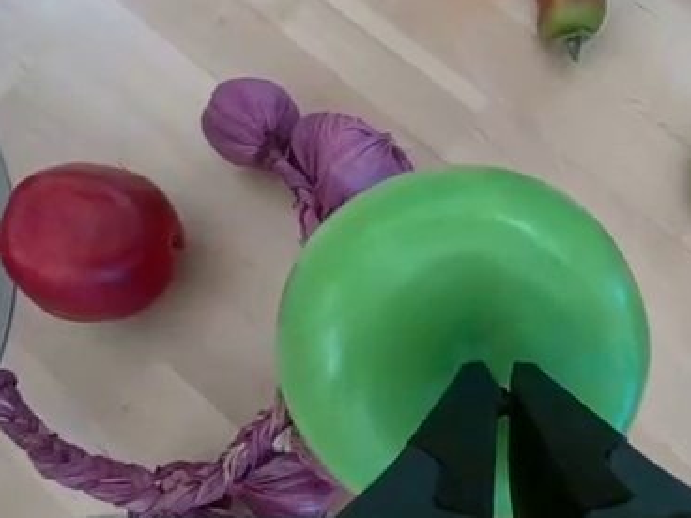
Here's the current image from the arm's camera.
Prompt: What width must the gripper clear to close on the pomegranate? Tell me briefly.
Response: About 8.0 cm.

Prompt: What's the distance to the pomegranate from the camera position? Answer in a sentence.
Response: Its depth is about 27.1 cm.

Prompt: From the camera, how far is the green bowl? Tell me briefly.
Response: 11.1 cm, roughly.

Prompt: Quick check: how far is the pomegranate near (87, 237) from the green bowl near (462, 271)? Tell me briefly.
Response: roughly 22.9 cm

